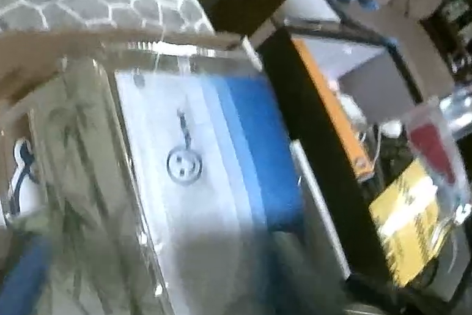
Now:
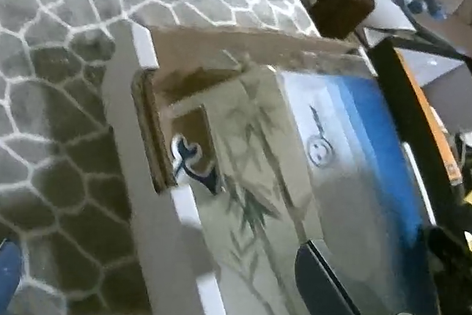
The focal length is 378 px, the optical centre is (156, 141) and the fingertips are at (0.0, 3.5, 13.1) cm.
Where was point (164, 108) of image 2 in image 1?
[3, 115]
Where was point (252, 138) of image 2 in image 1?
[69, 141]
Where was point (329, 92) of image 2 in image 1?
[204, 94]
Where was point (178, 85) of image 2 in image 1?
[18, 89]
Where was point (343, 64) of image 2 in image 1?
[223, 61]
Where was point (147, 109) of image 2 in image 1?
out of view
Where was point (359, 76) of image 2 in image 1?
[243, 74]
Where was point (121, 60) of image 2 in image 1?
out of view
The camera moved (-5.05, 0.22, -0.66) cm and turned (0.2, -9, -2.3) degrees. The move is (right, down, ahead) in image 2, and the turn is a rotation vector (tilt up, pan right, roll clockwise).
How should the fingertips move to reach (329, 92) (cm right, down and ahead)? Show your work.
Match in image 1: (204, 94)
Lens distortion: too large to triangulate
Estimated depth: about 20.4 cm
Right of the camera: about 10.2 cm
Down from the camera: about -2.8 cm
Offset = (right, down, depth) - fingertips = (10.2, -2.8, 20.4) - (0.0, 3.5, 13.1) = (10.2, -6.3, 7.3) cm
Between the fingers? no
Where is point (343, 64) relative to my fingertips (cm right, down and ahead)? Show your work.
Match in image 1: (223, 61)
Lens distortion: too large to triangulate
Estimated depth: about 22.3 cm
Right of the camera: about 12.3 cm
Down from the camera: about -5.0 cm
Offset = (right, down, depth) - fingertips = (12.3, -5.0, 22.3) - (0.0, 3.5, 13.1) = (12.3, -8.5, 9.2) cm
Between the fingers? no
